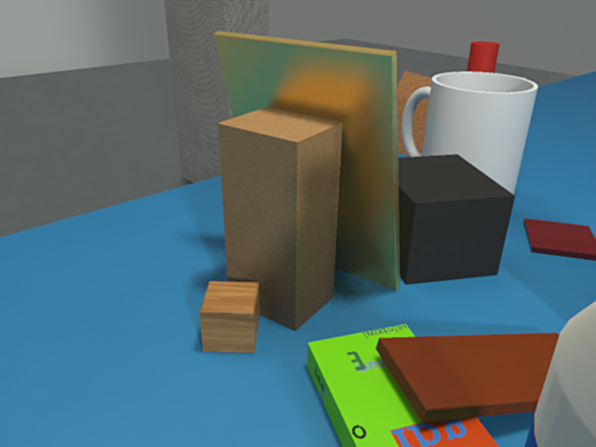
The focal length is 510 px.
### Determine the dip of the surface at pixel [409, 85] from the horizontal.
About 60°

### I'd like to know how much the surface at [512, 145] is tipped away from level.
About 90°

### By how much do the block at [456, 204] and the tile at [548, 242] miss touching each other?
About 4.1 centimetres

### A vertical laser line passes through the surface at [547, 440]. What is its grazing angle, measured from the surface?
About 0°

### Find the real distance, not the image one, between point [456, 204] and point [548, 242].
About 11.3 centimetres

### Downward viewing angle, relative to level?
About 27°

